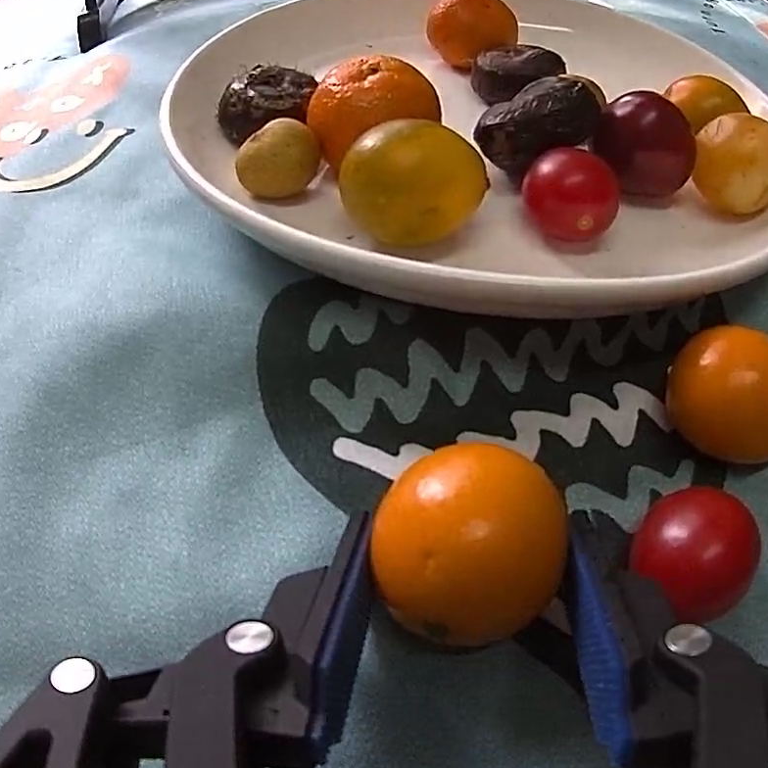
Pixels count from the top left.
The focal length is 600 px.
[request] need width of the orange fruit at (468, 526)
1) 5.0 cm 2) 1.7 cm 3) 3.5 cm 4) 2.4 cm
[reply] 3
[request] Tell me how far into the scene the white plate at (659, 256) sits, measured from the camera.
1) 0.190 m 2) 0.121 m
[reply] 1
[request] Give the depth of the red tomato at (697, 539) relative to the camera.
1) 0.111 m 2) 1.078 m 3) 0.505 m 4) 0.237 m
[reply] 1
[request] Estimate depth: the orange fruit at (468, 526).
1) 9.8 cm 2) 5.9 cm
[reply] 1
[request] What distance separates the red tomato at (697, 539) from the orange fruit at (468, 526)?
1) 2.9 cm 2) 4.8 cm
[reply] 2
